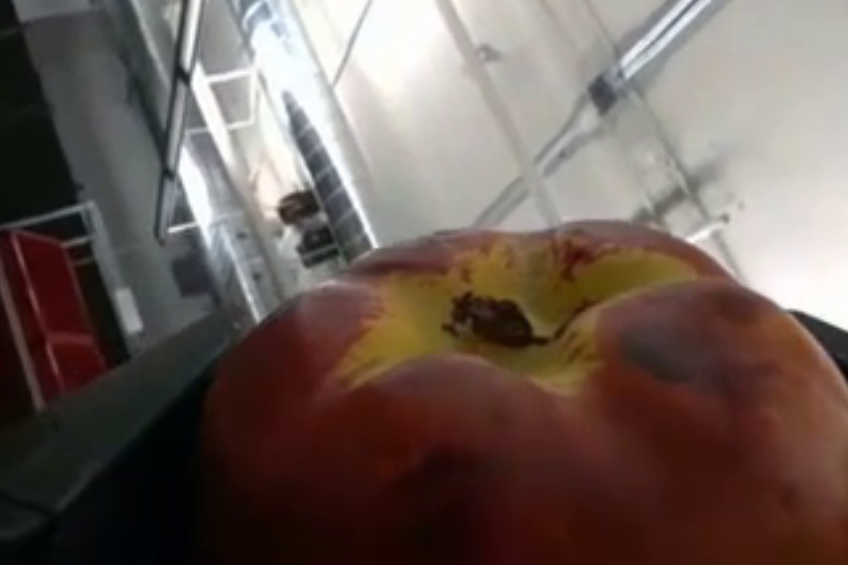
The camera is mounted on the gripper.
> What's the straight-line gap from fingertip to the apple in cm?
~4.7 centimetres.
